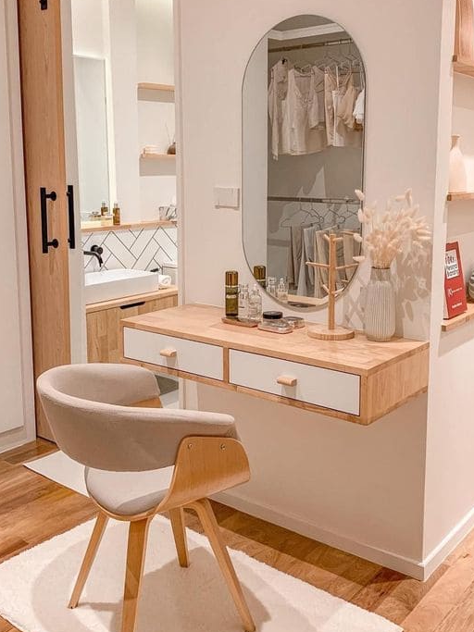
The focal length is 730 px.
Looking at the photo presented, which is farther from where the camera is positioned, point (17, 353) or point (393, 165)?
point (17, 353)

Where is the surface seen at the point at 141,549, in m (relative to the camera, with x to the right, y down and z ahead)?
(-0.26, 0.62, 1.99)

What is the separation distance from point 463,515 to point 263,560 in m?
0.78

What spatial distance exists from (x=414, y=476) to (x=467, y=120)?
4.16ft

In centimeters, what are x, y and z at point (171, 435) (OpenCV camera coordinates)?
(-16, 30, 186)

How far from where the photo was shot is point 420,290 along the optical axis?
2.36 meters

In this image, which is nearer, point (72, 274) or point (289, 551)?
point (289, 551)

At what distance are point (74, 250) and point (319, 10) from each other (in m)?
1.62

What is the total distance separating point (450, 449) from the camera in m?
2.61

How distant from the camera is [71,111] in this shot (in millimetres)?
3334

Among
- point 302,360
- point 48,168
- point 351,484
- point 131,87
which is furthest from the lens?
point 131,87

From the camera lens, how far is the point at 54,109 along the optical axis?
330 centimetres

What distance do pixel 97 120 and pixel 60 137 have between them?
3.16 ft

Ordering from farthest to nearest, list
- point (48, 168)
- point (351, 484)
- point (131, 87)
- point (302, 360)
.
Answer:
point (131, 87)
point (48, 168)
point (351, 484)
point (302, 360)

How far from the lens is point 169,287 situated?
432 centimetres

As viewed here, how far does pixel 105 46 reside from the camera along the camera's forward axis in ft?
13.7

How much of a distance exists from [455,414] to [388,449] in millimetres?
308

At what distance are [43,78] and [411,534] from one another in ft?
8.14

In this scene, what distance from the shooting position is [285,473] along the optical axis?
9.18 ft

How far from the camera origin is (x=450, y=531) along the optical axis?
2.68 metres

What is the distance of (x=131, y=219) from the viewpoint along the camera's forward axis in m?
4.48

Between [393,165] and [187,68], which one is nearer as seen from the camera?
[393,165]

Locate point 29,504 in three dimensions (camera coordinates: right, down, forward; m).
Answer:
(-0.84, 0.76, 3.01)
